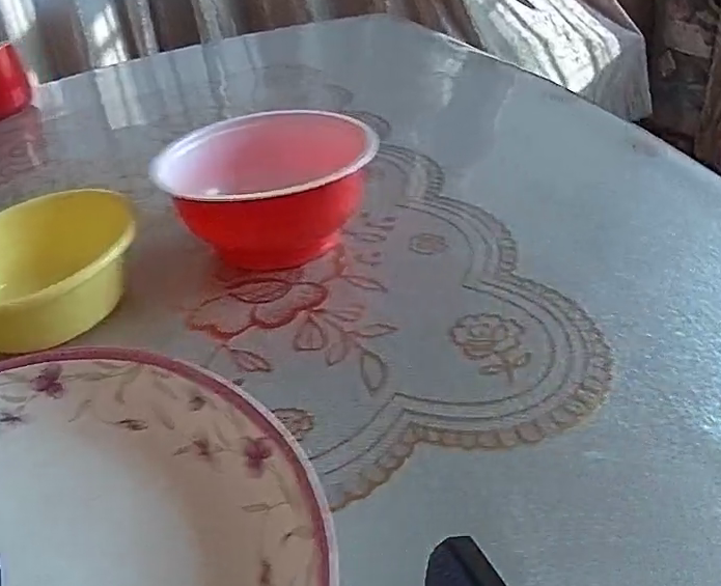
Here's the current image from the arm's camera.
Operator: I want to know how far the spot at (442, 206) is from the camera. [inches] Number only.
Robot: 14.8
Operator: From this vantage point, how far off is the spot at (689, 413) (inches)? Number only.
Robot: 9.4
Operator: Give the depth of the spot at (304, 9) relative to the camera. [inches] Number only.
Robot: 66.2
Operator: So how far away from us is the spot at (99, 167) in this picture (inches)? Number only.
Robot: 18.6
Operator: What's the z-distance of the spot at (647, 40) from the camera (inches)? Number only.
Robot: 90.4
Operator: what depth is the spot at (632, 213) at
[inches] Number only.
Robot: 14.6
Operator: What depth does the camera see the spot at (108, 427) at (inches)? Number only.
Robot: 9.2
